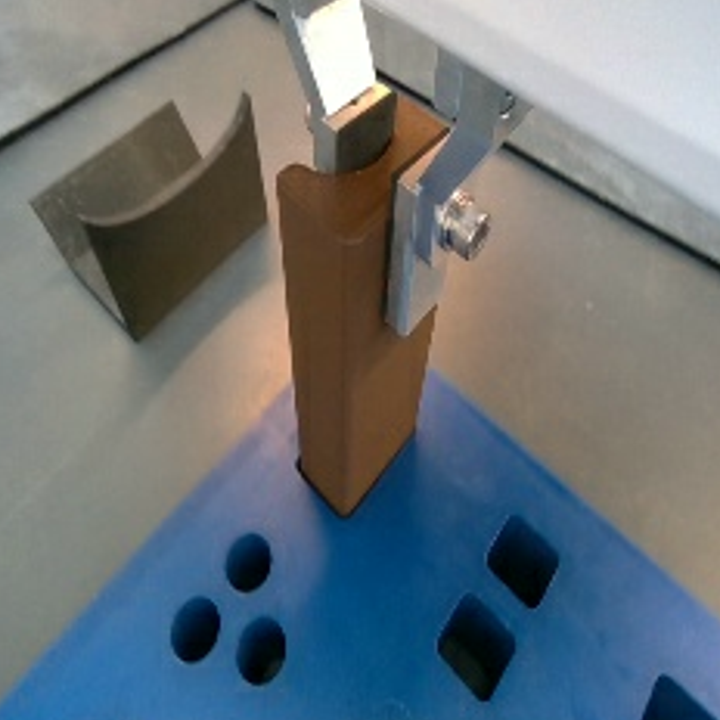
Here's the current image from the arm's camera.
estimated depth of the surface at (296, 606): 0.18 m
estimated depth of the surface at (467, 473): 0.21 m
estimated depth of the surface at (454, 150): 0.11 m
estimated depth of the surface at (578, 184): 0.38 m
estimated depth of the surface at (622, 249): 0.35 m
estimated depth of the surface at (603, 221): 0.36 m
